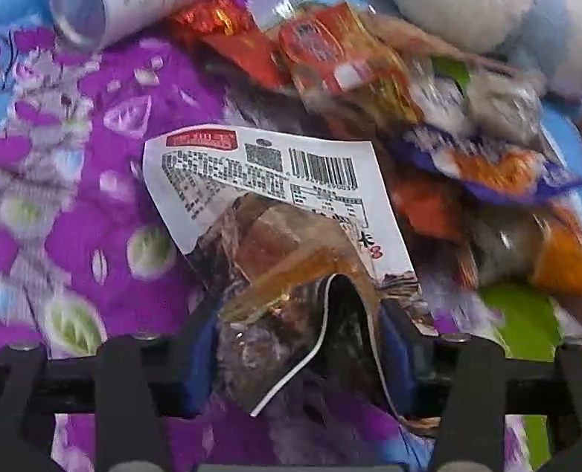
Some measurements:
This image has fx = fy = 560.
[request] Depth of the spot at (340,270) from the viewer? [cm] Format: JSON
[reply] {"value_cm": 15.4}
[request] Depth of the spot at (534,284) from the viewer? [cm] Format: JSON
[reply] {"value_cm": 28.0}
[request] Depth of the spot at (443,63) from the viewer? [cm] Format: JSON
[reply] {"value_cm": 35.5}
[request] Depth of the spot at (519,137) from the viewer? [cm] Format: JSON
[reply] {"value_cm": 32.4}
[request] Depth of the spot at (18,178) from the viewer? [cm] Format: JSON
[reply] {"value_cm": 21.8}
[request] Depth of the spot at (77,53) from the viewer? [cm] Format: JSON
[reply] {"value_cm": 28.9}
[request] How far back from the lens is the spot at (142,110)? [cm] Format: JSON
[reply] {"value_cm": 26.7}
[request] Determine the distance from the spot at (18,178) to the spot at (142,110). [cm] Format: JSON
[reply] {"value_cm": 7.6}
